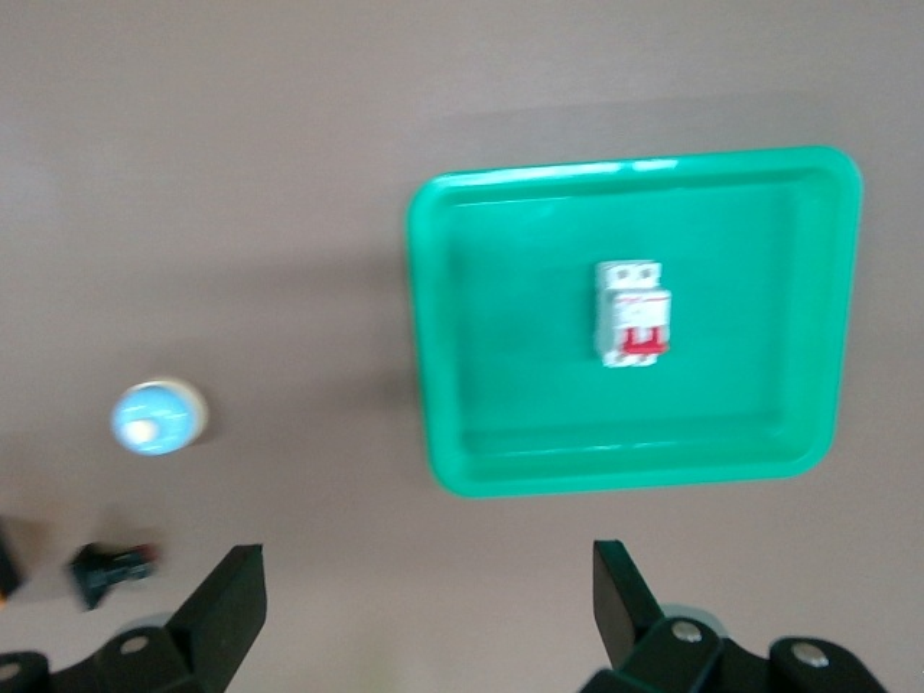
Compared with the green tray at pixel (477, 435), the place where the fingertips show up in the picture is lower.
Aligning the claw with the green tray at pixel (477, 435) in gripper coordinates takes 1 in right and 2 in down.
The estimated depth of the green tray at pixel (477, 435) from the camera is 19 in.
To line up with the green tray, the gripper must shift right.
